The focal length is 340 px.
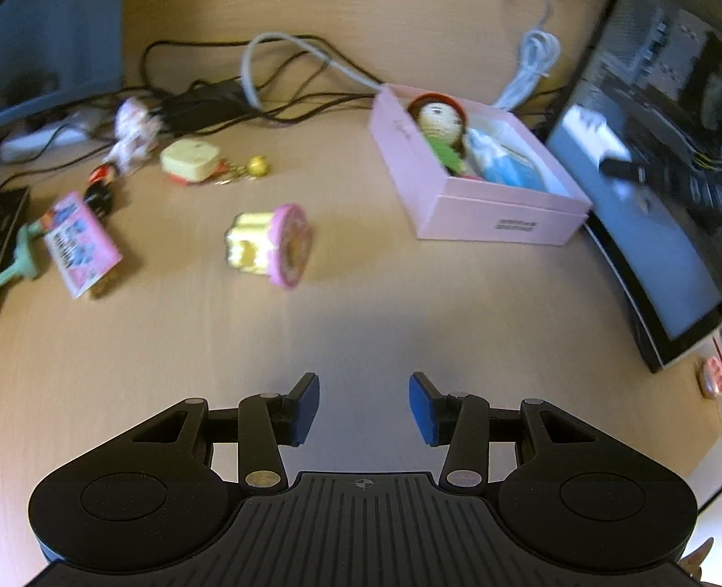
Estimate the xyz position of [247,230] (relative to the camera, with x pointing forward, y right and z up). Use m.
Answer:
(0.206, -0.072, 0.040)

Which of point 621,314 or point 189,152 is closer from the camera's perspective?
point 189,152

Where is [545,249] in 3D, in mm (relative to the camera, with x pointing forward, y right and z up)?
(337, 203, 49)

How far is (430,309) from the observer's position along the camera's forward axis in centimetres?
25.4

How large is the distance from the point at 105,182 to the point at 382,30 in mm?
361

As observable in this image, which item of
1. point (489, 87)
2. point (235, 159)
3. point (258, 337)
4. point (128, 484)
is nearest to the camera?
point (128, 484)

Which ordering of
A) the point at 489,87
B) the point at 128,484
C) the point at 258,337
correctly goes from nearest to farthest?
the point at 128,484, the point at 258,337, the point at 489,87

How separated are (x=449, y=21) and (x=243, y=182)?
33.9 cm

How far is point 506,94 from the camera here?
0.41 metres

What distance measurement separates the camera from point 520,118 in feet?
1.46

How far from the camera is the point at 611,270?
0.36 meters

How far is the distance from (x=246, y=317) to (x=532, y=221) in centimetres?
27.2

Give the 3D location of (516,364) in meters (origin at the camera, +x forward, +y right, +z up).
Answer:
(0.241, 0.120, -0.055)

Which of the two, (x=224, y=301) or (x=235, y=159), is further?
(x=235, y=159)

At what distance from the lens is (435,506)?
5.3cm

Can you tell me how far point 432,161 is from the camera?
0.26m

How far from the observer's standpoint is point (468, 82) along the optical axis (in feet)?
1.36

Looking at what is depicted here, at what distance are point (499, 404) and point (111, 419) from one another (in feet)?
0.84

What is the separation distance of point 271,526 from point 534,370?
0.25 m

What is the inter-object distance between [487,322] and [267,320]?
16.7 cm

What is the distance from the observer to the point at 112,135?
30.1 centimetres

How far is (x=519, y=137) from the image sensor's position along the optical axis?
1.280 ft

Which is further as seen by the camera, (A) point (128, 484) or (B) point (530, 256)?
(B) point (530, 256)
